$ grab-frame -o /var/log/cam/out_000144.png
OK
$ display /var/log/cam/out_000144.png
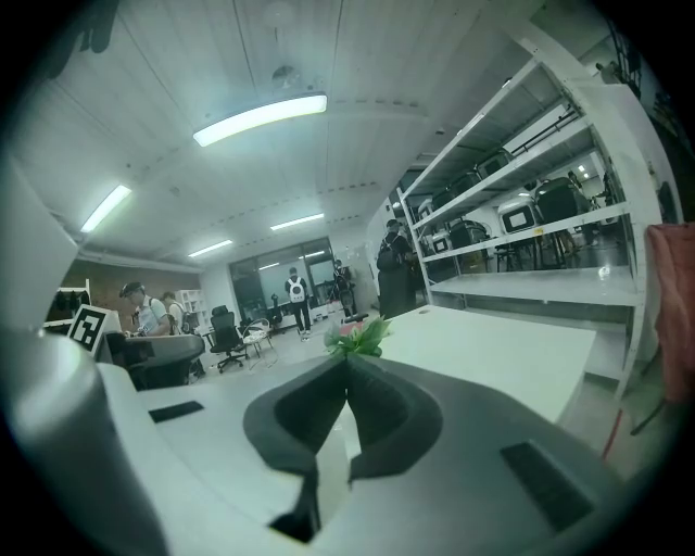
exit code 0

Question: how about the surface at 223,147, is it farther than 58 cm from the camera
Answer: Yes.

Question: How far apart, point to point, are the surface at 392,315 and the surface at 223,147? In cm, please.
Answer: 253 cm.

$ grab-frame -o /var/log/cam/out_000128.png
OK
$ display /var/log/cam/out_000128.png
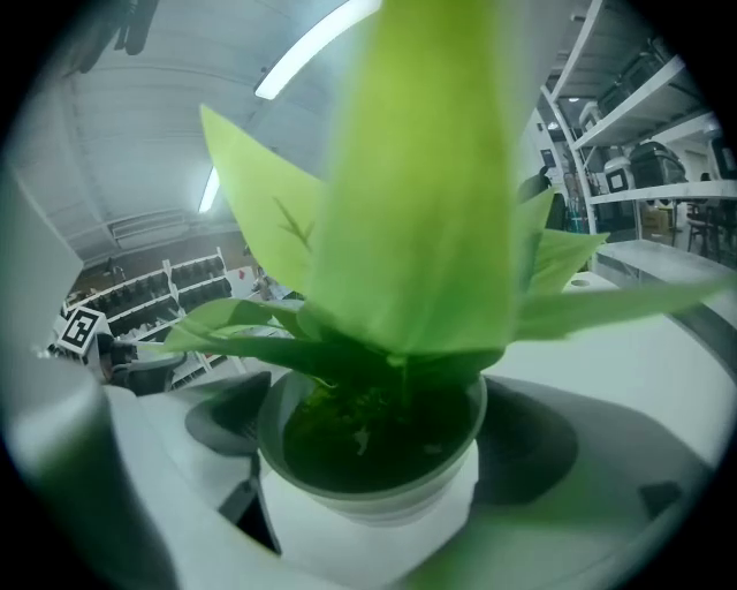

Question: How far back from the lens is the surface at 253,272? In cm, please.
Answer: 314 cm.

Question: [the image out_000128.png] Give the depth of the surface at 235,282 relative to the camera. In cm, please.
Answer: 277 cm.

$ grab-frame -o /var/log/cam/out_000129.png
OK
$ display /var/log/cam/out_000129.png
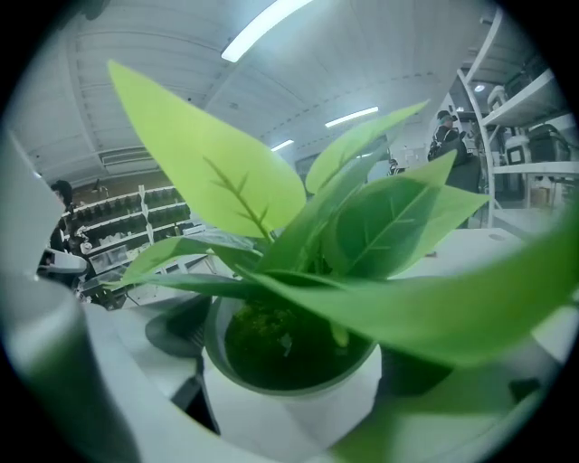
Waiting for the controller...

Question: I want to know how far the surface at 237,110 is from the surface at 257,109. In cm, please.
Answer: 38 cm.

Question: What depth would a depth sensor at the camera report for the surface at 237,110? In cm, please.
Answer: 198 cm.

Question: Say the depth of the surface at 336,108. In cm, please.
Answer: 230 cm.

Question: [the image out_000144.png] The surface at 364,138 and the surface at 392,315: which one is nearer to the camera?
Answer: The surface at 392,315.

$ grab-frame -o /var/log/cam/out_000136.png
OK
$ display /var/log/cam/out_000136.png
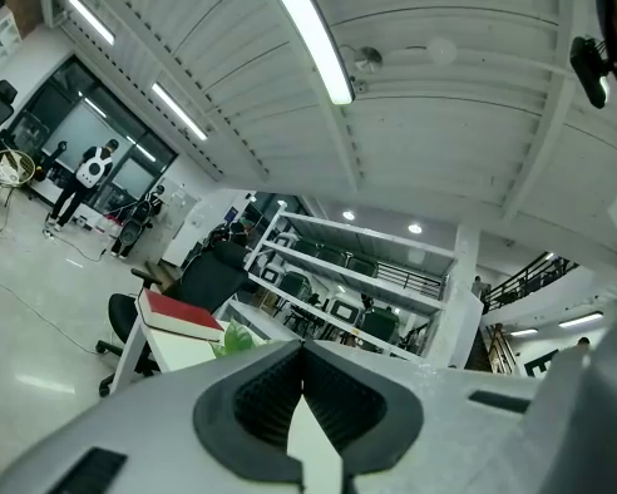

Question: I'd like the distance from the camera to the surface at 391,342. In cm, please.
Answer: 132 cm.

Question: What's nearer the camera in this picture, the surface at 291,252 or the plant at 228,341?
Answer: The plant at 228,341.

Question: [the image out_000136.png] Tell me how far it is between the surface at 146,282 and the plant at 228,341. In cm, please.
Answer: 117 cm.

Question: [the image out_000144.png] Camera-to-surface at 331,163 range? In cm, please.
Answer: 227 cm.

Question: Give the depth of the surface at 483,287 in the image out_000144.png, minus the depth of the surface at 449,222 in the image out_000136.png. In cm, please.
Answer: -79 cm.

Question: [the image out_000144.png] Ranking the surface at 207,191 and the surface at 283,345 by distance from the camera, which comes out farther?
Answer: The surface at 283,345.

